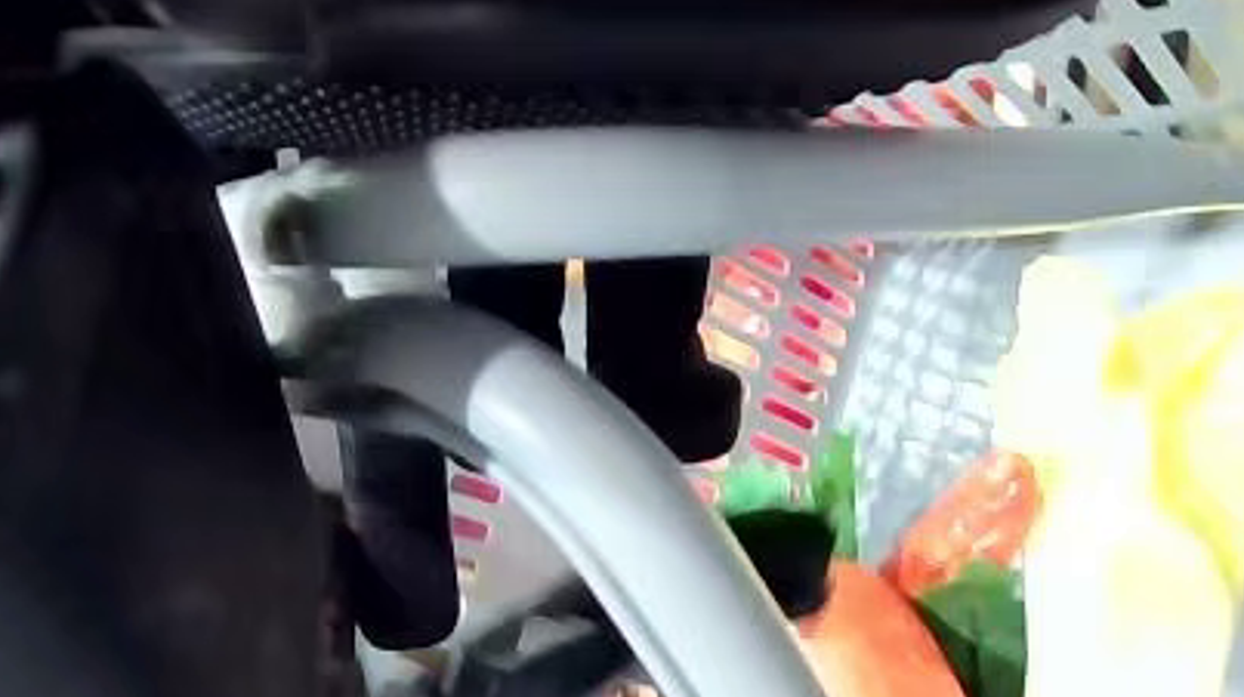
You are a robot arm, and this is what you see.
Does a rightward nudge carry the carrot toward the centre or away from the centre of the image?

Away from the centre

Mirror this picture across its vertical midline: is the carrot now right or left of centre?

Left

